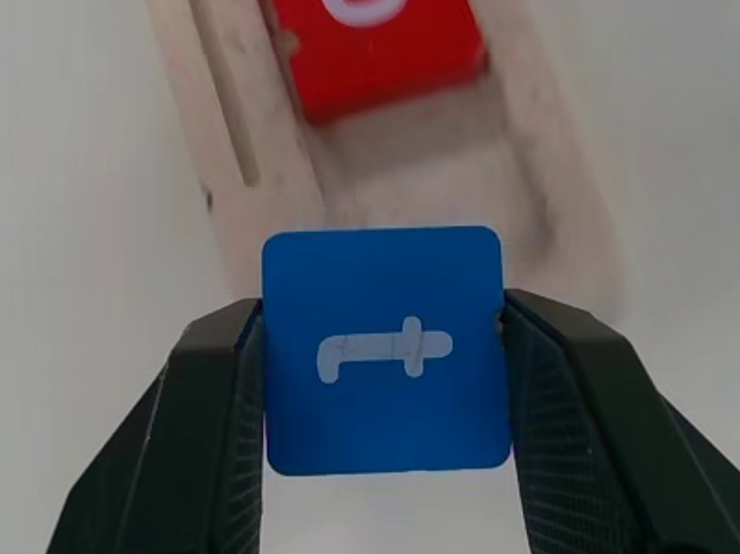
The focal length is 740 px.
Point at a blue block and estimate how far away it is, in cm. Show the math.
Position in the image: (386, 380)
Opposite edges: (380, 229), (389, 470)
Size in the image = √((389 − 380)² + (470 − 229)²) = 241 px
True size ≈ 3.1 cm
Depth = focal length × true size / size in the image = 740 × 3.1 / 241 = 9.5 cm
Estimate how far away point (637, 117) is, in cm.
13.7
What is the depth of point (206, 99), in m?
0.122
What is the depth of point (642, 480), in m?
0.060
